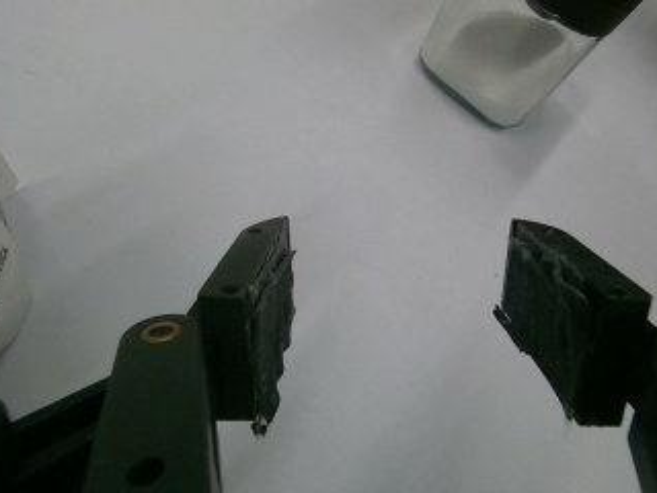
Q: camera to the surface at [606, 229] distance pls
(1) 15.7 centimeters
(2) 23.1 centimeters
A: (2) 23.1 centimeters
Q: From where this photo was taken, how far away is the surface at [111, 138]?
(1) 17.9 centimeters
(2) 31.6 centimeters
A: (1) 17.9 centimeters
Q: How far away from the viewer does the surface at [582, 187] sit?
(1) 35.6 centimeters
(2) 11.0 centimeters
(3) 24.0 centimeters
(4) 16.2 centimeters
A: (3) 24.0 centimeters
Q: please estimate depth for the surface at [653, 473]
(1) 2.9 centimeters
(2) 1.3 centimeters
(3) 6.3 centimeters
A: (3) 6.3 centimeters
